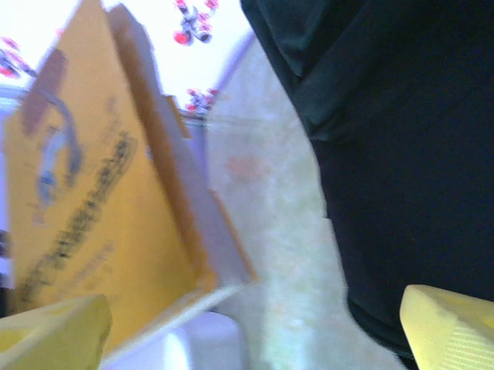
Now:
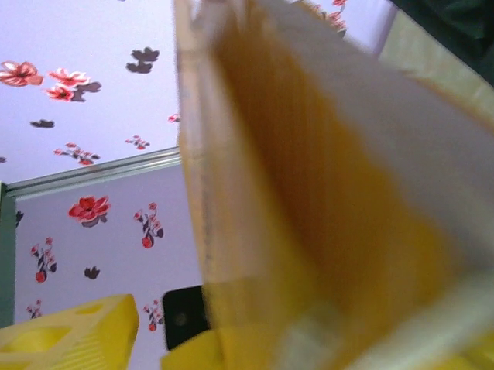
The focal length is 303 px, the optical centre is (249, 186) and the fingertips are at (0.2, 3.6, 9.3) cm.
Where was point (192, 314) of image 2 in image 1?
out of view
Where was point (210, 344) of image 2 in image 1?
out of view
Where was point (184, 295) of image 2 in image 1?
out of view
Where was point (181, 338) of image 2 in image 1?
out of view
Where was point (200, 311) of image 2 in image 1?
out of view
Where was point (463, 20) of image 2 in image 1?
[292, 57]
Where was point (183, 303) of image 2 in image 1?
out of view
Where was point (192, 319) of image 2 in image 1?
out of view
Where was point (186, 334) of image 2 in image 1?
out of view
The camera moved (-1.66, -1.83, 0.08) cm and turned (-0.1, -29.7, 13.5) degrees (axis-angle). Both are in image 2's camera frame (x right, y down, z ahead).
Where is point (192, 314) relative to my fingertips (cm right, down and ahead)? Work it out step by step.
Match in image 1: out of view, so can't triangulate
Depth by eye: about 20.6 cm
Right of the camera = (x - centre x) * depth / focal length = (192 - 249) * 20.6 / 303 = -3.9 cm
Down from the camera = (y - centre y) * depth / focal length = (314 - 186) * 20.6 / 303 = 8.7 cm
From the fingertips = (right, down, depth) - fingertips = (-3.9, 8.7, 20.6) - (0.2, 3.6, 9.3) = (-4.1, 5.1, 11.3) cm
Between the fingers? no
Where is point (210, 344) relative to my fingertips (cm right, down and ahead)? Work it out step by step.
Match in image 1: out of view, so can't triangulate
Depth by eye: about 12.0 cm
Right of the camera = (x - centre x) * depth / focal length = (210 - 249) * 12.0 / 303 = -1.5 cm
Down from the camera = (y - centre y) * depth / focal length = (344 - 186) * 12.0 / 303 = 6.3 cm
From the fingertips = (right, down, depth) - fingertips = (-1.5, 6.3, 12.0) - (0.2, 3.6, 9.3) = (-1.7, 2.7, 2.7) cm
Between the fingers? no
